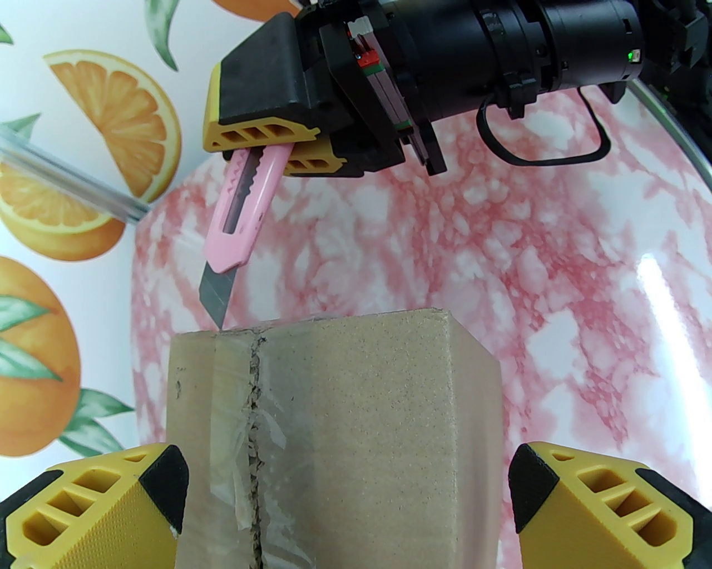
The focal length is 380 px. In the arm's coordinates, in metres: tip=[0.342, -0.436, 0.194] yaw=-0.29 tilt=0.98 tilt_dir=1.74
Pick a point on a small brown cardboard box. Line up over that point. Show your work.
Small brown cardboard box: pixel (340, 443)
Where the gripper would land: (361, 453)
Gap right in the image ~ -0.007 m
Gap up in the image ~ 0.003 m
Image right, in the arm's axes = (cos(yaw), sin(yaw)) = (cos(-0.29), sin(-0.29)) = (0.958, -0.286)
Image up, in the arm's axes = (-sin(yaw), cos(yaw)) = (0.286, 0.958)
Move = gap right * image right + gap up * image up = -0.007 * (0.958, -0.286) + 0.003 * (0.286, 0.958) = (-0.006, 0.005) m
Goal = tip + move = (0.342, -0.436) + (-0.006, 0.005) = (0.336, -0.431) m
Distance to move = sqrt((-0.006)**2 + 0.005**2) = 0.008 m
Lined up before the move (within 0.02 m)? 0.008 < 0.02, so yes
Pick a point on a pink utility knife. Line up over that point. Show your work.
Pink utility knife: pixel (253, 174)
Where the gripper would land: (361, 453)
Gap right in the image ~ -0.041 m
Gap up in the image ~ 0.110 m
Image right, in the arm's axes = (cos(yaw), sin(yaw)) = (cos(-0.29), sin(-0.29)) = (0.958, -0.286)
Image up, in the arm's axes = (-sin(yaw), cos(yaw)) = (0.286, 0.958)
Move = gap right * image right + gap up * image up = -0.041 * (0.958, -0.286) + 0.110 * (0.286, 0.958) = (-0.008, 0.117) m
Goal = tip + move = (0.342, -0.436) + (-0.008, 0.117) = (0.334, -0.319) m
Distance to move = sqrt((-0.008)**2 + 0.117**2) = 0.117 m
Lined up before the move (within 0.02 m)? 0.117 >= 0.02, so no
